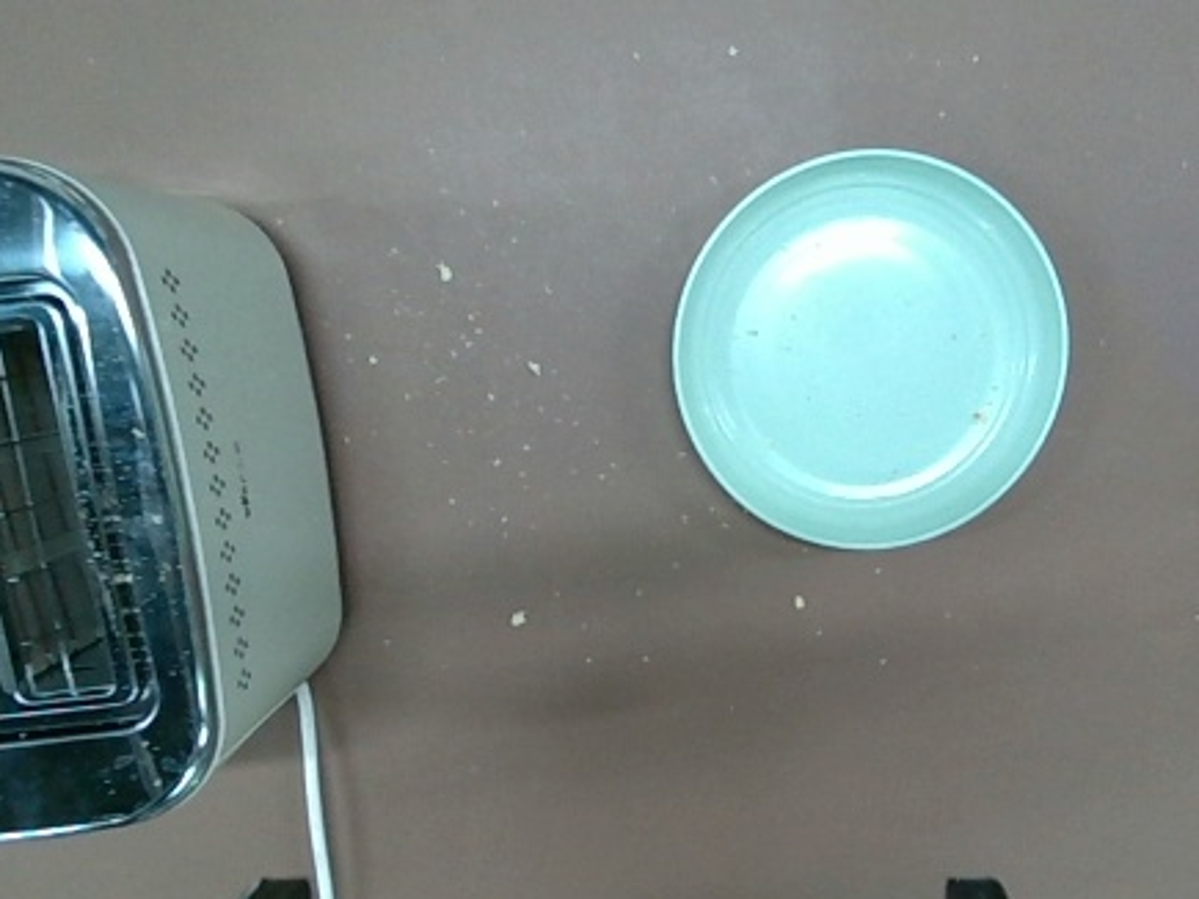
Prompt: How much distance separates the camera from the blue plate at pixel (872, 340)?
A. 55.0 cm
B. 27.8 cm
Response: A. 55.0 cm

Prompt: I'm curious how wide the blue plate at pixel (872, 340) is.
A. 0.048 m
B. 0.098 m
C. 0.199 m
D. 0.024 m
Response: C. 0.199 m

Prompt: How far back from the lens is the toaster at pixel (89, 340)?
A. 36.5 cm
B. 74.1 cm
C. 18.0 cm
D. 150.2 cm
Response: A. 36.5 cm

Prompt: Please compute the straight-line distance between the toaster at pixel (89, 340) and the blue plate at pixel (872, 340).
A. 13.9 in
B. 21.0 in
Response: A. 13.9 in

